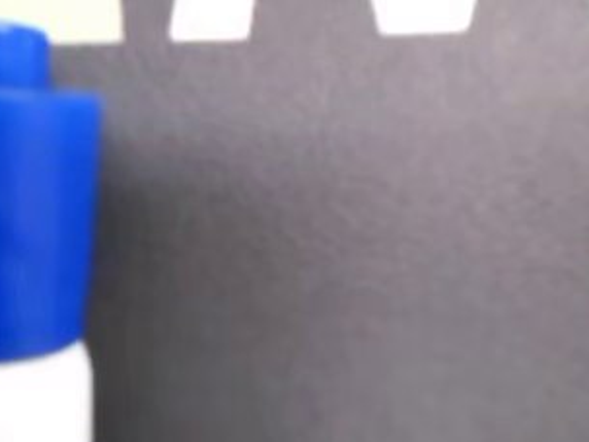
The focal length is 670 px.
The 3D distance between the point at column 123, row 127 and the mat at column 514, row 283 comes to 4.6cm.
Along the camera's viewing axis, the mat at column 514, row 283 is 7.7cm out.
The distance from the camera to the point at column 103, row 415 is 7.7cm.
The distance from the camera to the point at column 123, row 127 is 7.2cm.
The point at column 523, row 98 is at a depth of 7.4cm.
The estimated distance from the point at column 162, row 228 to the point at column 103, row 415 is 2.3cm.
